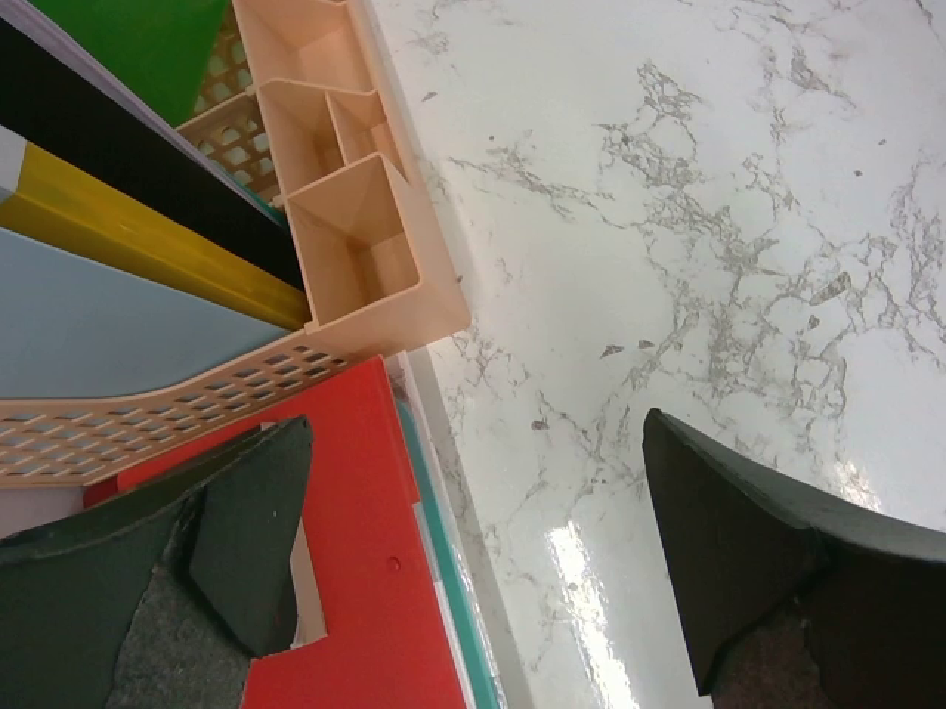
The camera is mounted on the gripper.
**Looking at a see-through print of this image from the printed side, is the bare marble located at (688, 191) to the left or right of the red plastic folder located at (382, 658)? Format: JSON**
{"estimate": "right"}

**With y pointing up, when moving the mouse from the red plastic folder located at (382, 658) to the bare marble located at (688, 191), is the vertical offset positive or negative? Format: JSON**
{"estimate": "positive"}

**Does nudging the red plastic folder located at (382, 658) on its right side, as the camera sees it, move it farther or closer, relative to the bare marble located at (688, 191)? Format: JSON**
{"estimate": "farther"}

